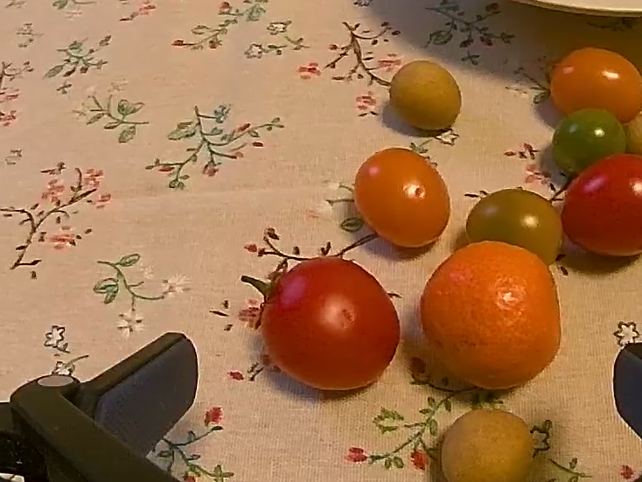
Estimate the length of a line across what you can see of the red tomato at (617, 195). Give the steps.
Real size ≈ 3.3 cm
Endpoints: (617, 155), (617, 255)
Size in the image = 255 − 155 = 100 px
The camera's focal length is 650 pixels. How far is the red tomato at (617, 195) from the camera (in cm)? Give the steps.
Depth = focal length × real size ÷ size in the image = 650 × 3.3 ÷ 100 = 21.4 cm
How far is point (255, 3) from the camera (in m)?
0.318
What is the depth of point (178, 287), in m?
0.222
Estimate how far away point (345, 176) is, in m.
0.249
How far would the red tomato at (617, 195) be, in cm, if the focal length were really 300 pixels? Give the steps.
Depth = focal length × real size ÷ size in the image = 300 × 3.3 ÷ 100 = 9.9 cm
